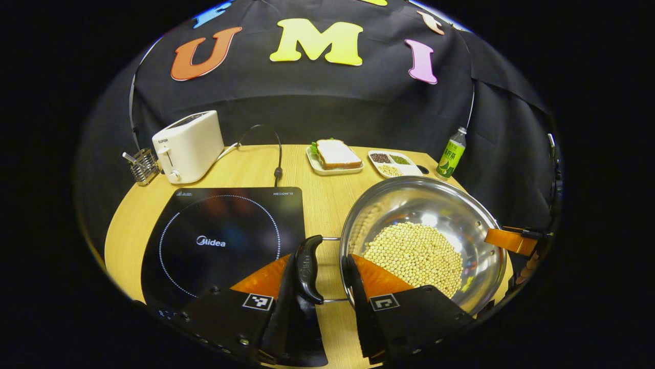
induction cooktop in view = yes
range to the worktop @ (x=245, y=169) (meters) = 0.391
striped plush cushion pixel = can't see any striped plush cushion
less depth (the spot at pixel (x=215, y=177) vs the pot) = pot
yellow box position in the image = can't see any yellow box
